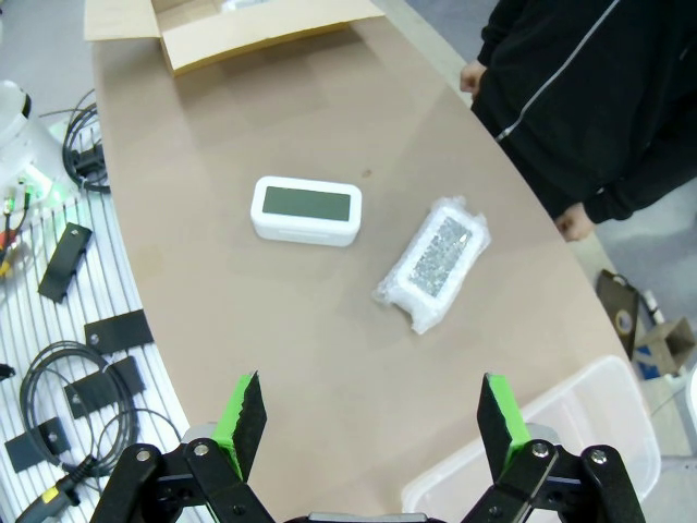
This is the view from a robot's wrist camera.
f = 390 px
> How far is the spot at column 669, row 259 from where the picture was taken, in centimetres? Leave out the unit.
172.7
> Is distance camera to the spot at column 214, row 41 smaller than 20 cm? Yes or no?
No
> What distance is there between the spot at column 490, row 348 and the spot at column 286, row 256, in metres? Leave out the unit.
0.294
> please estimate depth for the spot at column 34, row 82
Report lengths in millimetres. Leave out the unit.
1579
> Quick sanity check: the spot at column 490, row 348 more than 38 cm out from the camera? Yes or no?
Yes
